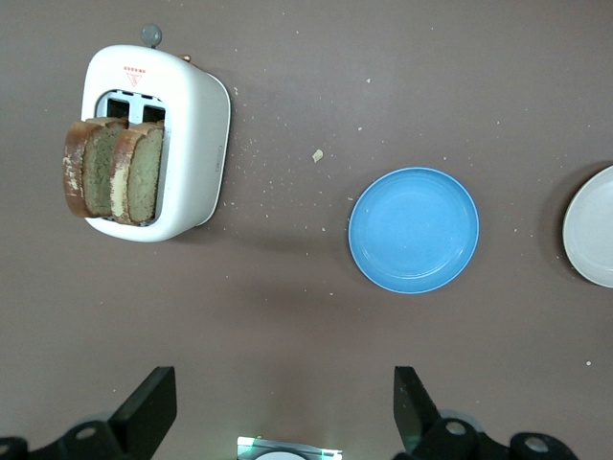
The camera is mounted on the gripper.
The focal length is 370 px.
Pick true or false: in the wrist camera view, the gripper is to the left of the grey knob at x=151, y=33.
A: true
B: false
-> B
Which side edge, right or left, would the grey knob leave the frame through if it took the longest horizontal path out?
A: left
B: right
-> B
